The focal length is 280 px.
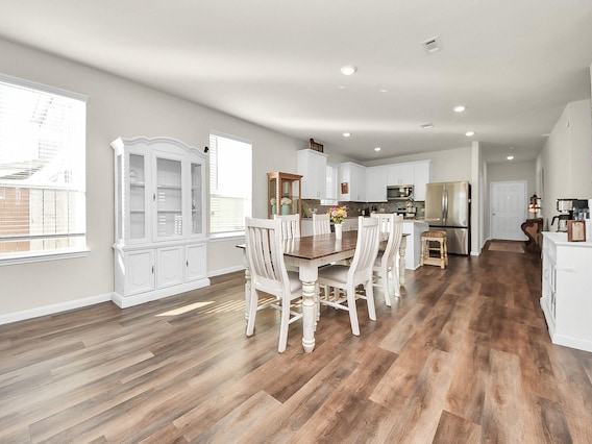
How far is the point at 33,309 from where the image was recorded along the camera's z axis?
287 centimetres

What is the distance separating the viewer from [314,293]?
220cm

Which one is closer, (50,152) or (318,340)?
(318,340)

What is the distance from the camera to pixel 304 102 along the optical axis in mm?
4072

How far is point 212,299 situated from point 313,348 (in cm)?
169

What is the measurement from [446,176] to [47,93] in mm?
7717

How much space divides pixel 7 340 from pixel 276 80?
3634mm

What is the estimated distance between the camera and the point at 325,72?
3165 mm

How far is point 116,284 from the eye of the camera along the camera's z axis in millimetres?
3406

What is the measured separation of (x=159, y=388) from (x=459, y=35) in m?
3.61

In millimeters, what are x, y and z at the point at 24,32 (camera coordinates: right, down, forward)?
(-2444, -1706, 2549)

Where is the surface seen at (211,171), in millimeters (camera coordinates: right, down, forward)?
(-1379, -825, 4571)

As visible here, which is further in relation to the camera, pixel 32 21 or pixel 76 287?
pixel 76 287

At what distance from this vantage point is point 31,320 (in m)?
2.80

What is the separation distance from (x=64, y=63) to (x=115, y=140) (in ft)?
2.84

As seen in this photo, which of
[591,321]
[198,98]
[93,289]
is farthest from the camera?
[198,98]

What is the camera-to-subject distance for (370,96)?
3825 mm

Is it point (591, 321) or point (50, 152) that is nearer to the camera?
point (591, 321)

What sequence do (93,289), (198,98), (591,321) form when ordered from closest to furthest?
(591,321) → (93,289) → (198,98)

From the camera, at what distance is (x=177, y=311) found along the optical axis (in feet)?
10.0

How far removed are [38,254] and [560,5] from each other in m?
5.08

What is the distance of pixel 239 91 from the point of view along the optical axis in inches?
146

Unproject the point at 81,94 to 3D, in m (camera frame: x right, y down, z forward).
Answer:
(-2.38, -1.42, 3.14)
